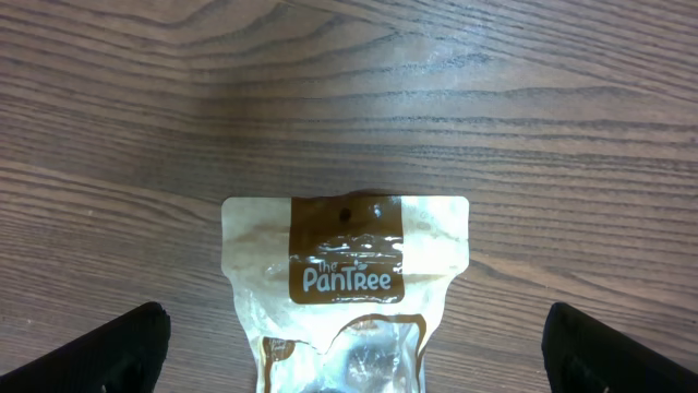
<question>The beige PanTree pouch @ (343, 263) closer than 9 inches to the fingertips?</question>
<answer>yes</answer>
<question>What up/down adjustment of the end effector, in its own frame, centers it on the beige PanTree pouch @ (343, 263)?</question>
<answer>down: 2.2 inches</answer>
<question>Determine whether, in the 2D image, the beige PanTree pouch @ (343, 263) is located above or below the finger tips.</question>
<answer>above</answer>
